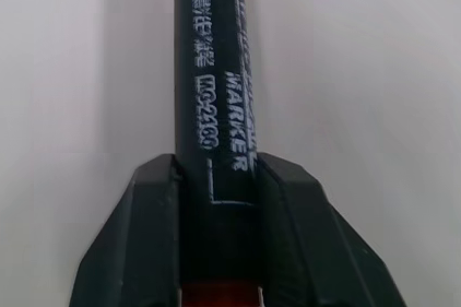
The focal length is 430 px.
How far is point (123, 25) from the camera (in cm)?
13.5
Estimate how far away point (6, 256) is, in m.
0.103
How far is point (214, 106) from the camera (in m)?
0.089
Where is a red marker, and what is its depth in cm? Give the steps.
Pixel: (215, 132)
Edge pixels: (176, 97), (251, 94)
Size in pixels = √((251 - 176)² + (97 - 94)²) = 75 px
Real size ≈ 1.6 cm
Depth = focal length · real size / size in pixels = 430 · 1.6 / 75 = 9.2 cm
